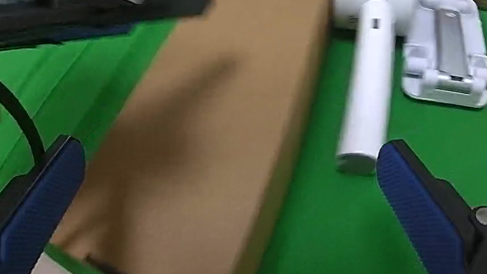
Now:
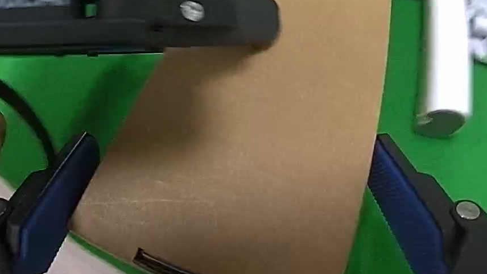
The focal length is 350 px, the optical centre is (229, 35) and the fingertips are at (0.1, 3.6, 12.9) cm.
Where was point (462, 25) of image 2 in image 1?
[383, 70]
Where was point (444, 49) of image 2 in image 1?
[360, 94]
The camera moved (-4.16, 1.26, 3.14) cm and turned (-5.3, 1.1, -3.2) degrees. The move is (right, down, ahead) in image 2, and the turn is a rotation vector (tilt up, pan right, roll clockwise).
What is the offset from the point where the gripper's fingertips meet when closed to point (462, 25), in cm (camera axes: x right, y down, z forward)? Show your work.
Match in image 1: (383, 70)
Lens distortion: too large to triangulate
Estimated depth ≈ 15.8 cm
Right of the camera ≈ 12.6 cm
Down from the camera ≈ -0.5 cm
Offset = (right, down, depth) − fingertips = (12.6, -0.5, 15.8) − (0.1, 3.6, 12.9) = (12.5, -4.1, 2.9) cm
Between the fingers? no
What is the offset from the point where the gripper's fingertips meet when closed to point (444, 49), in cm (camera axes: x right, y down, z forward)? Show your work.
Match in image 1: (360, 94)
Lens distortion: too large to triangulate
Estimated depth ≈ 15.2 cm
Right of the camera ≈ 10.8 cm
Down from the camera ≈ 0.7 cm
Offset = (right, down, depth) − fingertips = (10.8, 0.7, 15.2) − (0.1, 3.6, 12.9) = (10.7, -2.9, 2.3) cm
Between the fingers? no
